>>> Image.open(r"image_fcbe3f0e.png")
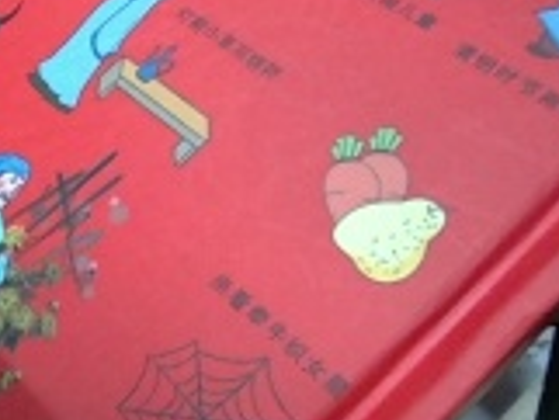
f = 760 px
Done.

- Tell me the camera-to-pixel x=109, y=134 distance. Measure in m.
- About 0.110 m.
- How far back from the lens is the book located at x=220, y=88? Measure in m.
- Maybe 0.111 m.
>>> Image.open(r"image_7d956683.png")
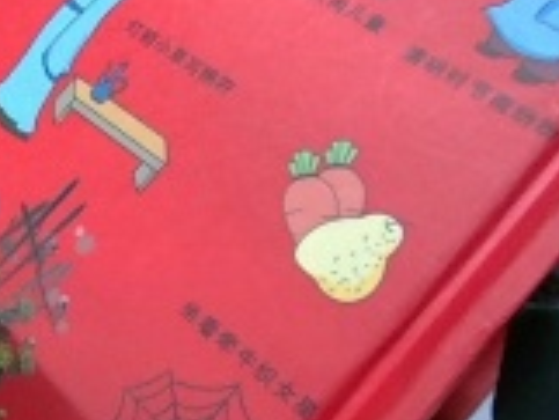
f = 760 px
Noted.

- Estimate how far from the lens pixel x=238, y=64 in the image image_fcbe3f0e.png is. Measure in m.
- I'd say 0.112 m.
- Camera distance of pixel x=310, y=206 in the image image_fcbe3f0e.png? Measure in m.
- I'd say 0.101 m.
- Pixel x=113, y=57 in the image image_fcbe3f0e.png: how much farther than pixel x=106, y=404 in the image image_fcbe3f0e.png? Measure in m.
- 0.025 m behind.
